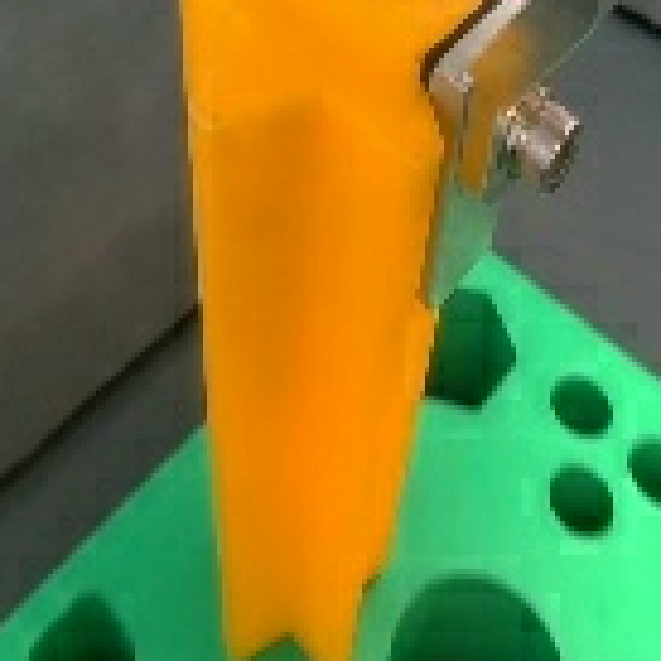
> what depth is the spot at pixel (624,591) at
Options: 161 millimeters | 234 millimeters
234 millimeters
> Estimate the camera's range to the spot at pixel (238,600).
Options: 67 millimeters | 115 millimeters | 195 millimeters | 40 millimeters
195 millimeters
> What's the as-the-crow-flies distance from the spot at pixel (624,591) to the spot at pixel (470,624)?
Options: 49 millimeters | 28 millimeters
49 millimeters
> Which one's further back, the spot at pixel (610,658) or the spot at pixel (41,176)?
Options: the spot at pixel (41,176) | the spot at pixel (610,658)
the spot at pixel (41,176)
> What distance separates the spot at pixel (277,214) from the camera?
Options: 49 millimeters | 76 millimeters | 120 millimeters | 187 millimeters
120 millimeters
